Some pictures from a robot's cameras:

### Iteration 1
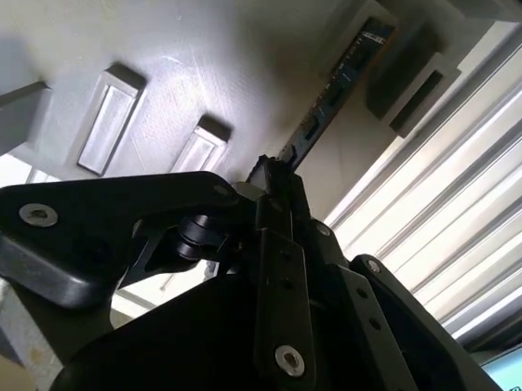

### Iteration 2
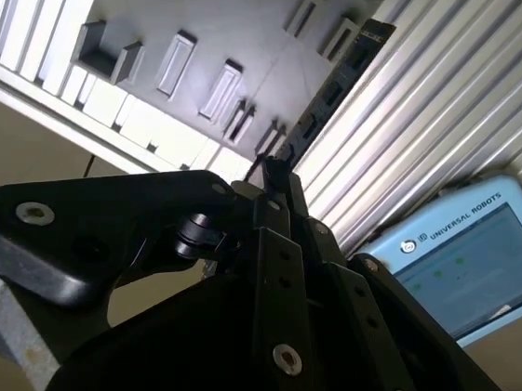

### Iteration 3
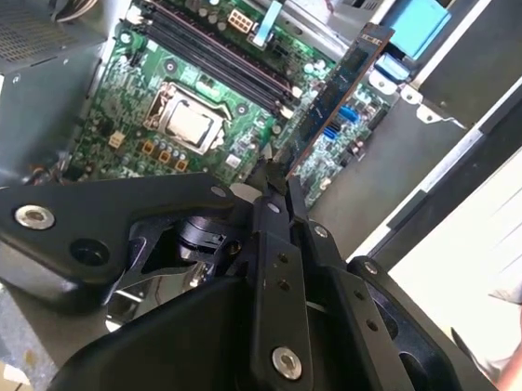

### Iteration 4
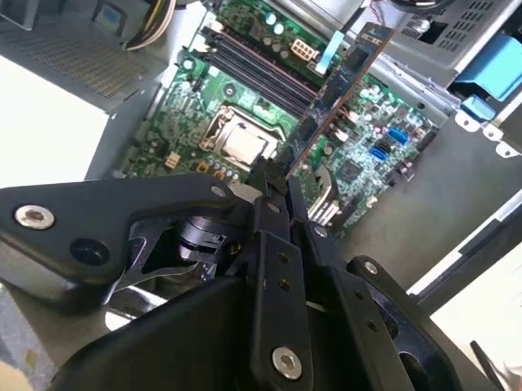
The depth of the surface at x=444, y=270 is 255 millimetres.
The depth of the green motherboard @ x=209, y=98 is 350 millimetres.
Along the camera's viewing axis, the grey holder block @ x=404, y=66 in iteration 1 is 172 millimetres out.
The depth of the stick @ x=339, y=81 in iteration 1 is 146 millimetres.
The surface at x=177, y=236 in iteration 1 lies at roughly 105 millimetres from the camera.
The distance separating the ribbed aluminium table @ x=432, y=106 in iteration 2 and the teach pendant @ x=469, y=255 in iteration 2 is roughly 173 millimetres.
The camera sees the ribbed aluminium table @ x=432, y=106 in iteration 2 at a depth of 357 millimetres.
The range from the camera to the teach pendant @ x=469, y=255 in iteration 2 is 404 millimetres.
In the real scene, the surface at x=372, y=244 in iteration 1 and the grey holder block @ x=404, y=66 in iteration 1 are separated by 110 millimetres, point to point.
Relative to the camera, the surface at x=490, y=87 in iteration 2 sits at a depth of 347 millimetres.
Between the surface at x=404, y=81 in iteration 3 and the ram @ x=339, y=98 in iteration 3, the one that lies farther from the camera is the surface at x=404, y=81 in iteration 3.
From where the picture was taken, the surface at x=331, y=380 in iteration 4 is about 71 millimetres away.
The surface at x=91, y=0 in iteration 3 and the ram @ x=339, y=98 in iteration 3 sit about 264 millimetres from each other.
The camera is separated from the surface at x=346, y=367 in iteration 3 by 73 millimetres.
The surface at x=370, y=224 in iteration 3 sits 292 millimetres from the camera.
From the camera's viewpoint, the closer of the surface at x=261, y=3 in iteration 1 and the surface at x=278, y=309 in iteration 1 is the surface at x=278, y=309 in iteration 1.
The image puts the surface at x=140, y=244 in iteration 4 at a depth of 91 millimetres.
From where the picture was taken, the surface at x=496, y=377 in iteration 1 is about 239 millimetres away.
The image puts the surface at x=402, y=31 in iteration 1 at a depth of 165 millimetres.
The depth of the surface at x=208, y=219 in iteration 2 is 105 millimetres.
